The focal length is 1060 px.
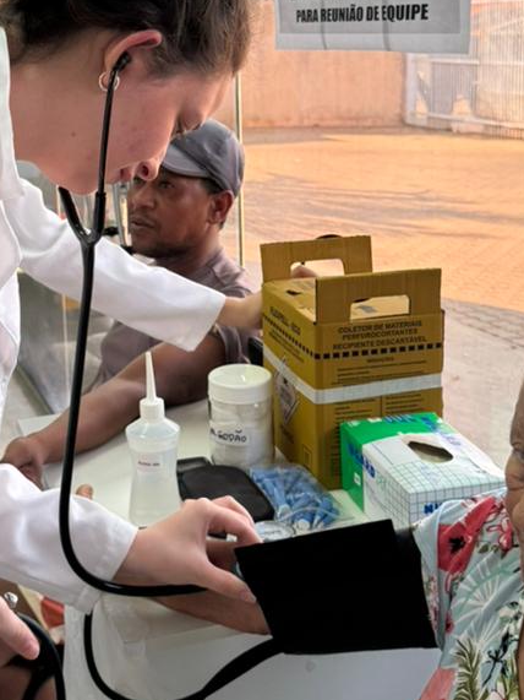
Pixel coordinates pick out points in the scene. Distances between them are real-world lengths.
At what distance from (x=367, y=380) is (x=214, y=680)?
0.40 metres

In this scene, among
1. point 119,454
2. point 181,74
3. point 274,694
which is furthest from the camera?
point 119,454

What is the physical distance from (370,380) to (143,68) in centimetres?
53

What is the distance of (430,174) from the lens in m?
1.45

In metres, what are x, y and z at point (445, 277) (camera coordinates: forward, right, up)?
(1.46, 0.25, 0.10)

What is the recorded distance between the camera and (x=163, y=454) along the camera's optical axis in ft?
4.37

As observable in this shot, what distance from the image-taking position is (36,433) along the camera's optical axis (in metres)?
1.80

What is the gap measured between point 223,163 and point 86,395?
18.6 inches

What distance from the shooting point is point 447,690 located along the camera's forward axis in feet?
3.34

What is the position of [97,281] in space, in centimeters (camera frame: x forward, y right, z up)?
(160, -25, 10)

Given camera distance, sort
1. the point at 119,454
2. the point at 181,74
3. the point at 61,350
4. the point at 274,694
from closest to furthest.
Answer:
the point at 181,74
the point at 274,694
the point at 119,454
the point at 61,350

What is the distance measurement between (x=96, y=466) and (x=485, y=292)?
63 cm

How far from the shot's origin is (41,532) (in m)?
1.19

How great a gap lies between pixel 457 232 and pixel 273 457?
1.29 feet

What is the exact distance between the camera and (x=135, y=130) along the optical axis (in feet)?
3.33

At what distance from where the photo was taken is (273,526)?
126 centimetres

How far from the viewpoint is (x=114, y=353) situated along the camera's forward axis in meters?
1.98

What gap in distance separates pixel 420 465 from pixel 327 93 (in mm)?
698

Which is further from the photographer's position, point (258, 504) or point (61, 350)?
point (61, 350)

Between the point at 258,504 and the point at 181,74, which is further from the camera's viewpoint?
the point at 258,504

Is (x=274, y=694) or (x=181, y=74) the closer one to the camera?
(x=181, y=74)

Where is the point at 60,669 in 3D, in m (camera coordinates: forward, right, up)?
(1.30, -0.24, -0.38)

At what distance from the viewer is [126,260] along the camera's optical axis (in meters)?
1.63
